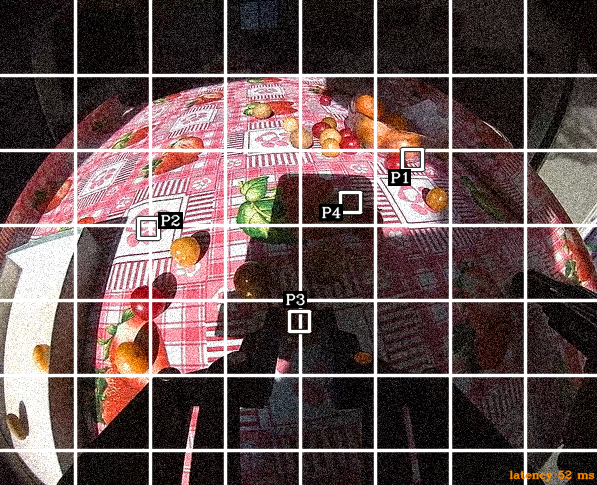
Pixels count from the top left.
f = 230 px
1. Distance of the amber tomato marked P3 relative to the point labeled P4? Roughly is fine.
11 cm.
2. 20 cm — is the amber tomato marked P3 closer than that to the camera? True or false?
True.
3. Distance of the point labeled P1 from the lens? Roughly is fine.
22 cm.
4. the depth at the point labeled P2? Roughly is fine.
16 cm.
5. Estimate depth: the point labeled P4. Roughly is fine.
19 cm.
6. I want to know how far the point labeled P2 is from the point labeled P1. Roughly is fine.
27 cm.
